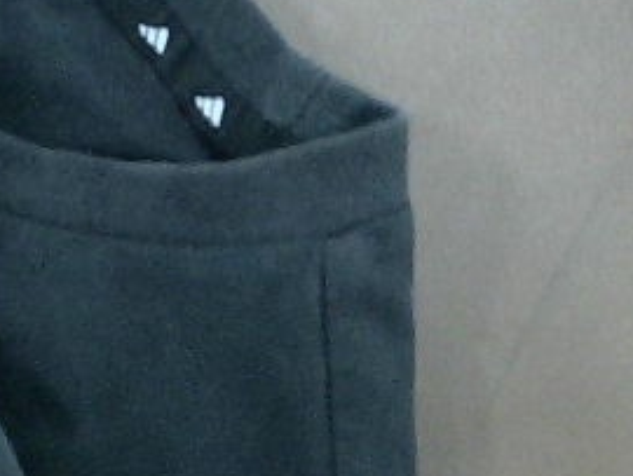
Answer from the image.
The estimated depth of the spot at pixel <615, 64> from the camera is 20.1 centimetres.
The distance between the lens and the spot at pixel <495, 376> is 19.4 centimetres.
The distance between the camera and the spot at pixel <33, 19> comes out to 20.3 centimetres.
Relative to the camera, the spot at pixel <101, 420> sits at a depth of 19.1 centimetres.
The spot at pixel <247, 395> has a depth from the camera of 19.0 centimetres.
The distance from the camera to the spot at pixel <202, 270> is 19.1 centimetres.
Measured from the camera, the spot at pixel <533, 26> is 20.3 centimetres away.
